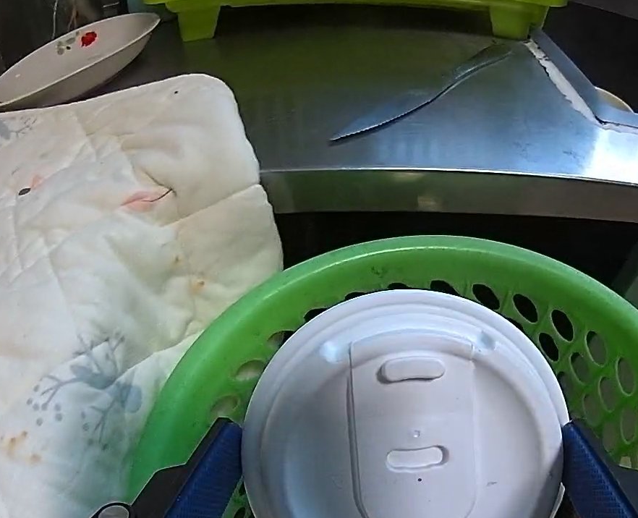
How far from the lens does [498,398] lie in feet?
0.32

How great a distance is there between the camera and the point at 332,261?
0.22m

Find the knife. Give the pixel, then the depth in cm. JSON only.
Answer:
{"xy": [418, 98], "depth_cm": 27.6}

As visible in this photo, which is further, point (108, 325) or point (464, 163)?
point (464, 163)

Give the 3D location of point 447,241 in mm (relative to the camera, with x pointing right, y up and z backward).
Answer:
(66, 10, -224)

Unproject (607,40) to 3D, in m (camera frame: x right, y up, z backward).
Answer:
(0.431, 0.365, -0.537)

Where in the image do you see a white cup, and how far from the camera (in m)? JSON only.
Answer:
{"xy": [403, 448], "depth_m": 0.096}

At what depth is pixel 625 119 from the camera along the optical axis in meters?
0.26

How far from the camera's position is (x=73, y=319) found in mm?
165

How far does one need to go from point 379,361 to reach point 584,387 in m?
0.18

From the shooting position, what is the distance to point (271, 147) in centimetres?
24.4

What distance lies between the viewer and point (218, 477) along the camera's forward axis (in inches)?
3.84

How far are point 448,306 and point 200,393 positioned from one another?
0.416ft

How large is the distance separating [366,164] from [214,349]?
0.12 meters

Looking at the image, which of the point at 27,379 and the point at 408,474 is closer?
the point at 408,474

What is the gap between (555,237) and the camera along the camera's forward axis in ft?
0.85

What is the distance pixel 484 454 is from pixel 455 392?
0.02 m

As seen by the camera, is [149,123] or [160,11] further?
[160,11]

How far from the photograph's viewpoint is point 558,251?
271 mm
